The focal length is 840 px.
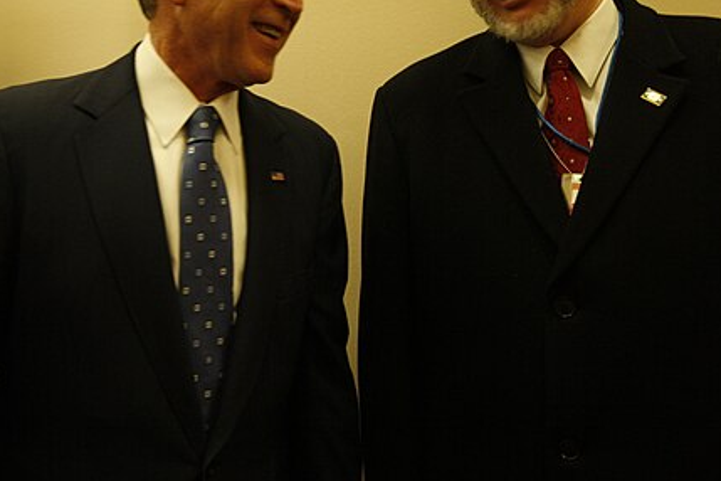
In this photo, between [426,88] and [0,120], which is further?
[426,88]

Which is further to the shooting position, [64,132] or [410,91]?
[410,91]

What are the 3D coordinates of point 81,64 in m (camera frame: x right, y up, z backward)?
(-0.71, 0.45, -2.06)

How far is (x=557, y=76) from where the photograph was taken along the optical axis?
147 centimetres

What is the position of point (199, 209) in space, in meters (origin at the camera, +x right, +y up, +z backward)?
(-0.25, 0.05, -1.29)

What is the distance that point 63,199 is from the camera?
1251 mm

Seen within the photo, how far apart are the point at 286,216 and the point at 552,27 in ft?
1.81

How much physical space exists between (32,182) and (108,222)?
14cm

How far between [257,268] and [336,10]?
84 centimetres

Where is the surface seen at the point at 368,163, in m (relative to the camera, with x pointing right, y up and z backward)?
(0.01, 0.14, -1.56)

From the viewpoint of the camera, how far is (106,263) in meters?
1.24

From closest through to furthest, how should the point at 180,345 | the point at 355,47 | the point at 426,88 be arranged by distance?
the point at 180,345 < the point at 426,88 < the point at 355,47

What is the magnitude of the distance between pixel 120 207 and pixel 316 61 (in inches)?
33.0

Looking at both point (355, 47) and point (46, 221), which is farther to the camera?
point (355, 47)

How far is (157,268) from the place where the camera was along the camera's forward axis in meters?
1.24

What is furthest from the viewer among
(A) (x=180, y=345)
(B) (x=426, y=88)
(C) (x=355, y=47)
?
(C) (x=355, y=47)

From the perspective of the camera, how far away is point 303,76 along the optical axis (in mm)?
1961

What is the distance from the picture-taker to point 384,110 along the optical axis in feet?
5.15

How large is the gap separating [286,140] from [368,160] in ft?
0.58

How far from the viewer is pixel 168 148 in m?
1.33

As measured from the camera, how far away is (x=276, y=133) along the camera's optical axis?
146 centimetres

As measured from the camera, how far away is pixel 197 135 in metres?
1.33

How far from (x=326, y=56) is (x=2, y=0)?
0.91m
